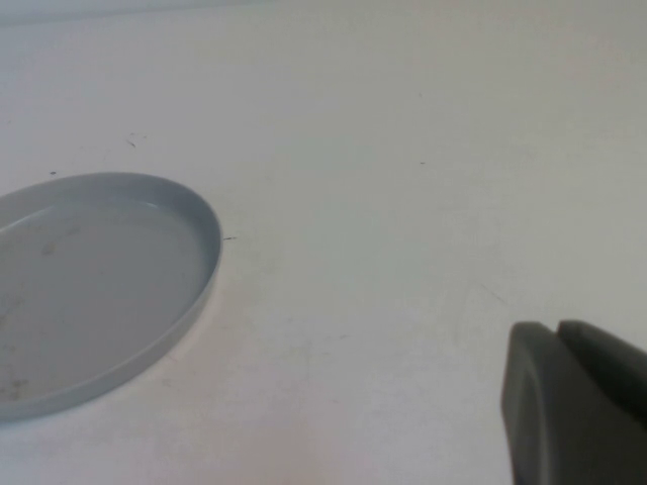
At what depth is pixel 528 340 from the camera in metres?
0.109

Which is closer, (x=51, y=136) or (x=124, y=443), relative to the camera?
(x=124, y=443)

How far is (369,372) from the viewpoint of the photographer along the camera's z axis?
27.9 cm

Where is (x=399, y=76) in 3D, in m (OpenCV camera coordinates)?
(0.072, -0.148, 0.520)

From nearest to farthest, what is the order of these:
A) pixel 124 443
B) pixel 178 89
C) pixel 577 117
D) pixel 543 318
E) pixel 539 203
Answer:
pixel 124 443 → pixel 543 318 → pixel 539 203 → pixel 577 117 → pixel 178 89

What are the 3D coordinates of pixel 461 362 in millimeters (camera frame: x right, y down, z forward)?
(68, 52, 282)

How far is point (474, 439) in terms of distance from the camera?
0.252m

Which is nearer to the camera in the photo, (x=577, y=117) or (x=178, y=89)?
(x=577, y=117)

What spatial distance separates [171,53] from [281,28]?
0.115 m

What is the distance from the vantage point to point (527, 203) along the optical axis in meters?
0.372

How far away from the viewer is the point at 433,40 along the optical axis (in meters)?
0.574

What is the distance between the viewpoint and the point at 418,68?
1.737 feet

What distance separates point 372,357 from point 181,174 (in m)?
0.203

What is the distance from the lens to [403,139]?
17.24 inches

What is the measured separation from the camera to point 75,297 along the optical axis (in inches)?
12.80

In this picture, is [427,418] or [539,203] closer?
[427,418]

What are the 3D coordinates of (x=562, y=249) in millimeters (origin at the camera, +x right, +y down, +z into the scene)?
(137, 0, 339)

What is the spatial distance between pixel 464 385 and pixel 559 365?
0.184m

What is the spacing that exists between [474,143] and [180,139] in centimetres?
21.3

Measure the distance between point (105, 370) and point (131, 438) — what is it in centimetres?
4.0

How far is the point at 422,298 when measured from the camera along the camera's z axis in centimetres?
31.4

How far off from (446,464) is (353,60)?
0.399m

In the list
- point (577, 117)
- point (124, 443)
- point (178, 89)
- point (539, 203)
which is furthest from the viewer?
point (178, 89)
